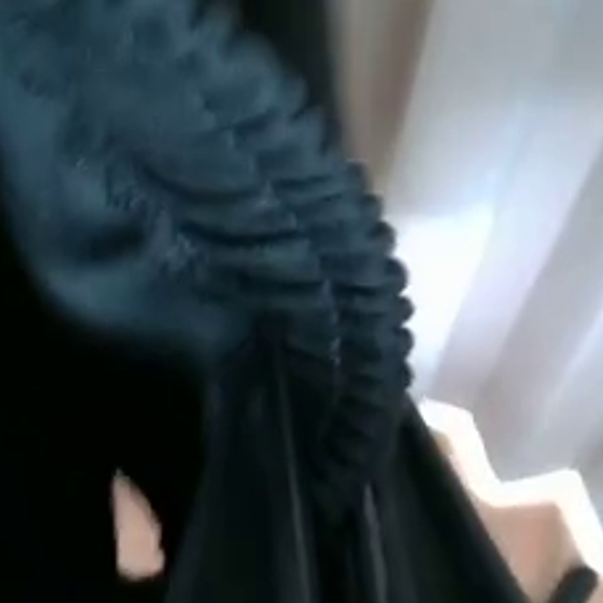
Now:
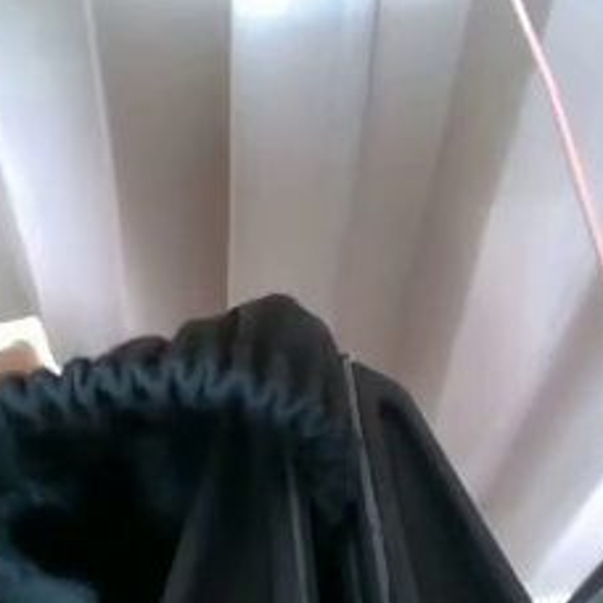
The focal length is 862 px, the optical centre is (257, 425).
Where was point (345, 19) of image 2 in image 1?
out of view
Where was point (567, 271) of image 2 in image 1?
out of view
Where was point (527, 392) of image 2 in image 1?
out of view
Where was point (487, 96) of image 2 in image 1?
out of view
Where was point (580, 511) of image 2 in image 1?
out of view
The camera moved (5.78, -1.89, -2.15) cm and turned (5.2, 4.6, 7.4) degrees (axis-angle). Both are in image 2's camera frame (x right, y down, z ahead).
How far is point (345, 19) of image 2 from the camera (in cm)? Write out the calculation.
In image 1: out of view, so can't triangulate
Depth ≈ 64.1 cm
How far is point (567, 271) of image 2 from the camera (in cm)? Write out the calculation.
In image 1: out of view, so can't triangulate
Depth ≈ 79.2 cm
